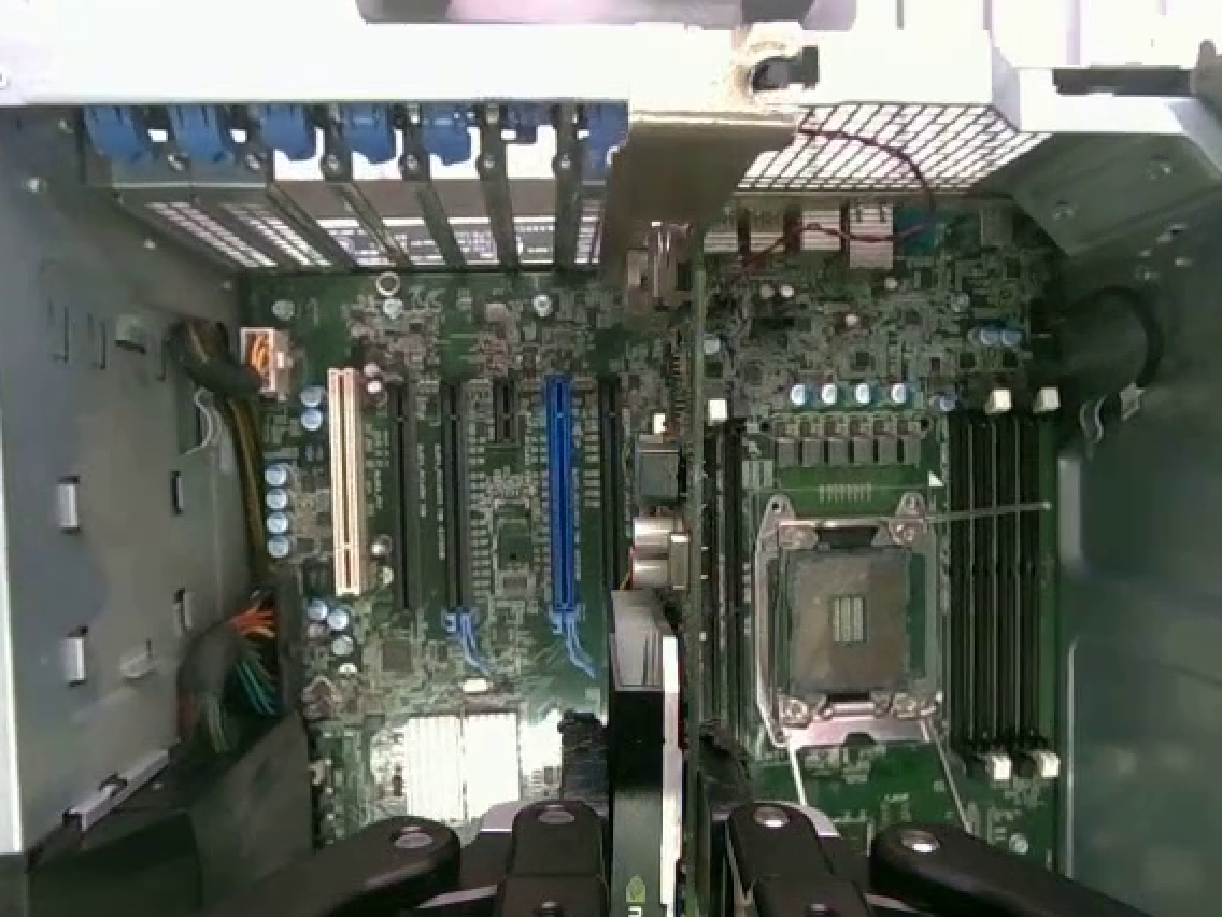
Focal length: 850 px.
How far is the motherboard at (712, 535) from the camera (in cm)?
34.3
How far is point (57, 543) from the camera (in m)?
0.205
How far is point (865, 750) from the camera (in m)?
0.348
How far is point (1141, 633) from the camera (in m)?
0.305
